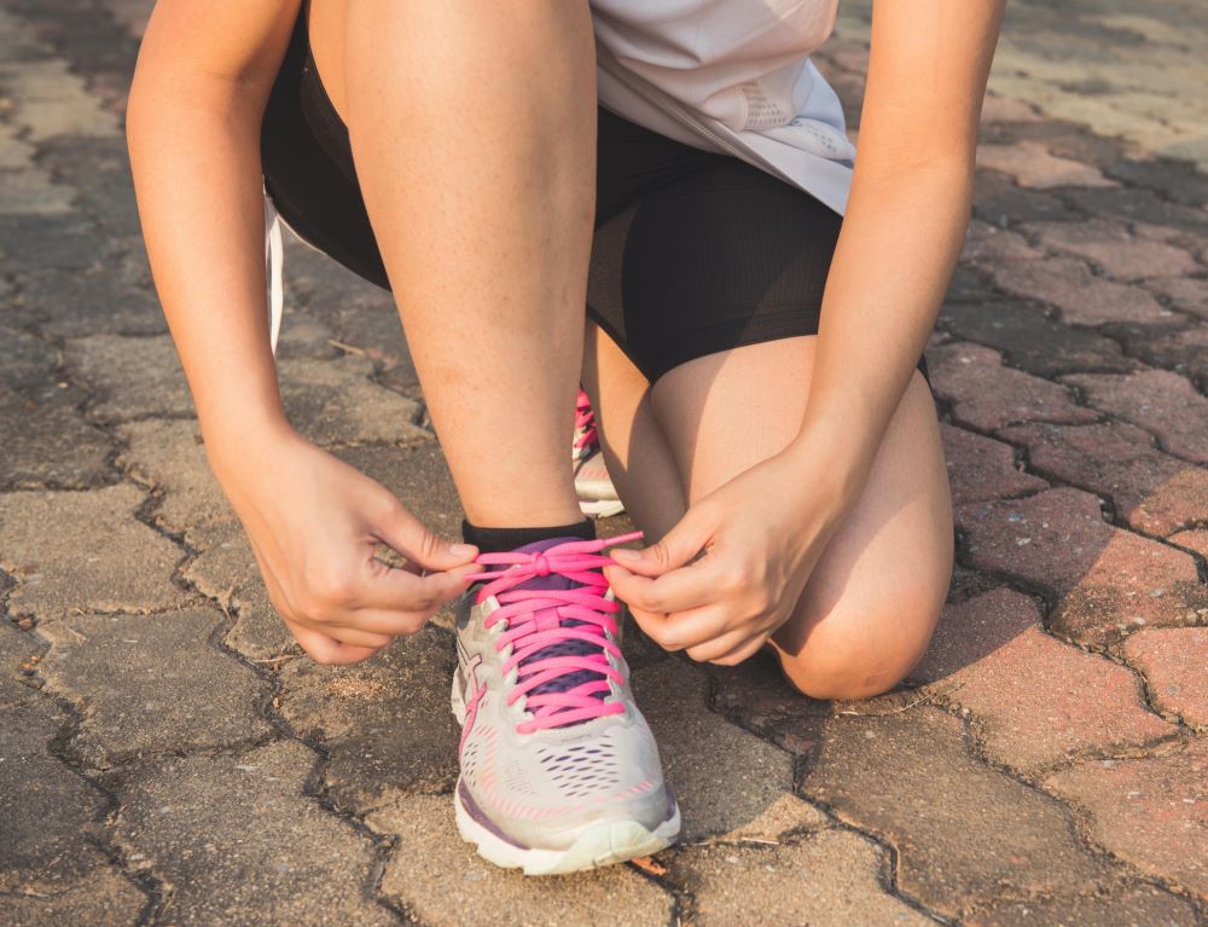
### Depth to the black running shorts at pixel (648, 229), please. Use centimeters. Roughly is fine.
About 126 cm from the camera.

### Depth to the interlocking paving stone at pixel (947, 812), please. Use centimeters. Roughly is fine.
About 108 cm from the camera.

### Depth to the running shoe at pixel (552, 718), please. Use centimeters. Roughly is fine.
About 104 cm from the camera.

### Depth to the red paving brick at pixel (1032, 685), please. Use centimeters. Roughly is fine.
About 118 cm from the camera.

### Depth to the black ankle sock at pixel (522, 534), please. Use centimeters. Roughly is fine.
About 108 cm from the camera.

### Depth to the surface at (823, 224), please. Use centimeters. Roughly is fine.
About 125 cm from the camera.

